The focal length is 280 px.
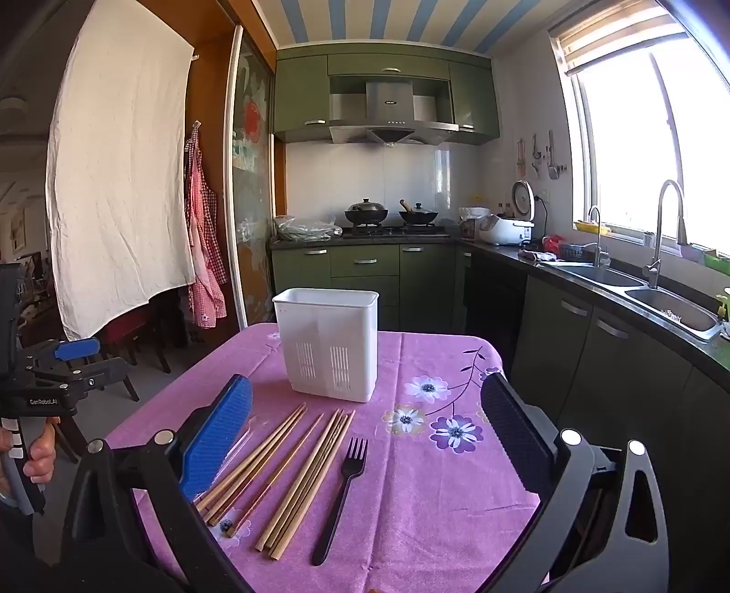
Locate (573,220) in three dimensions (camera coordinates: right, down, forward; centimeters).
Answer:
(122.8, -46.7, 124.7)

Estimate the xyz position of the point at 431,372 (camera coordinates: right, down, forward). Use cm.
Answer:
(12.2, 12.6, 47.5)

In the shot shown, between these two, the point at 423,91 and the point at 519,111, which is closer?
the point at 519,111

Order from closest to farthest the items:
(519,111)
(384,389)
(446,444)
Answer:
(446,444), (384,389), (519,111)

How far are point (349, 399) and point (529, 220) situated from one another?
5.172 ft

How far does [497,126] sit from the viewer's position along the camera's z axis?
1733 millimetres

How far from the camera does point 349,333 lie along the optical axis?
1.195ft

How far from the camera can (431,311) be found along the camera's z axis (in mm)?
2028

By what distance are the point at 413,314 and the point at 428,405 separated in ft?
5.455

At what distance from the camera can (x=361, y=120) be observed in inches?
65.34

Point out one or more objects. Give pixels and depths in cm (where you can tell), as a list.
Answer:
- pink flowered tablecloth (433,501): 23.2 cm
- black plastic fork (342,494): 24.6 cm
- sink (670,310)
- white slotted utensil holder (329,342): 37.8 cm

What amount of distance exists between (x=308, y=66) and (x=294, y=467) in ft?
7.781

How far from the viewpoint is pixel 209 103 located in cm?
104.0

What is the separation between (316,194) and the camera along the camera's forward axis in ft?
7.344

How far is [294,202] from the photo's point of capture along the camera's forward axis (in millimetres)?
2250

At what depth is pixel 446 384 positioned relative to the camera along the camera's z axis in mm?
437

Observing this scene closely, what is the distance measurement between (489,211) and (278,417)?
1807mm

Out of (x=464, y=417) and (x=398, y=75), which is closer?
(x=464, y=417)
